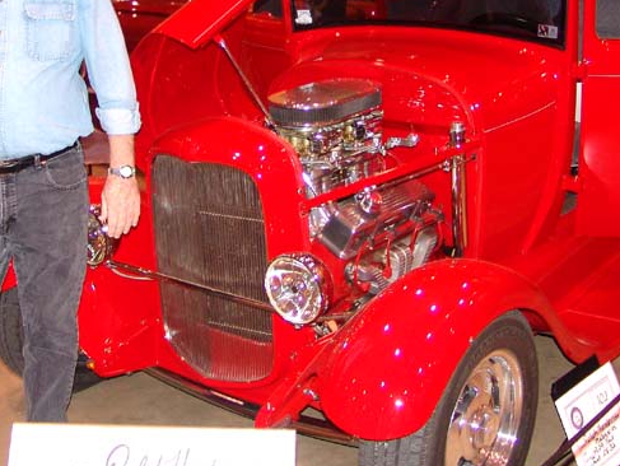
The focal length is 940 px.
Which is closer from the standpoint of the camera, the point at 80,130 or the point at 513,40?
the point at 80,130

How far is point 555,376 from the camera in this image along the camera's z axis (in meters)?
3.81

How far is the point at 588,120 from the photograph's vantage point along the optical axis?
11.3ft

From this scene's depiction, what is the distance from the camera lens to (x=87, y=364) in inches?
131

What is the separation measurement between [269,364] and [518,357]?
0.78m

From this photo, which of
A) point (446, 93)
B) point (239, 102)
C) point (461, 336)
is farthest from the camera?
point (239, 102)

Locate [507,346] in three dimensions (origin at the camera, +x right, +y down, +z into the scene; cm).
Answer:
(59, 34, 282)

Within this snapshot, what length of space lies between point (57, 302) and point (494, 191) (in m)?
1.52

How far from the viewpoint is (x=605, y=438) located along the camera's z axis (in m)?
3.04

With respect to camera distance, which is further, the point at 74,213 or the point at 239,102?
the point at 239,102

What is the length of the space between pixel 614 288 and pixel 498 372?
1063 mm

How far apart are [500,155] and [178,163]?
113 centimetres

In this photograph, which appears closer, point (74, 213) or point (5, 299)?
point (74, 213)

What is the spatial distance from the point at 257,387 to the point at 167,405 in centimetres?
79

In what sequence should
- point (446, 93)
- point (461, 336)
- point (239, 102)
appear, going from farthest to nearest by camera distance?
point (239, 102), point (446, 93), point (461, 336)

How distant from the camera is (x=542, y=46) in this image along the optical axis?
3.41 metres

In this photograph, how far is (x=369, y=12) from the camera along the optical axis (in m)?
3.79

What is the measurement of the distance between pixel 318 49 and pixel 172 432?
1.93 meters

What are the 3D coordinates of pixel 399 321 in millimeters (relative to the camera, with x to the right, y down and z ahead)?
(242, 239, 2546)

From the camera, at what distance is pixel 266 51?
4.09 m

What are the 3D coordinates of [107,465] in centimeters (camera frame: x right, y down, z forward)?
(-51, 58, 242)

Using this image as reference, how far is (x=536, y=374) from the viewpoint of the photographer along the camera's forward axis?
302 cm

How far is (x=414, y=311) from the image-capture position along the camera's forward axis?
257 cm
